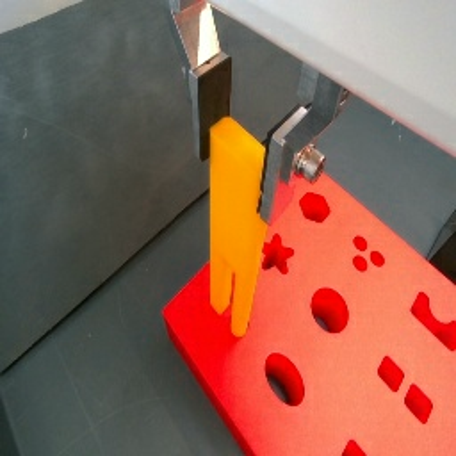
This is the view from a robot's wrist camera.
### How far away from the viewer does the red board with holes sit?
The image puts the red board with holes at a depth of 25.0 centimeters.

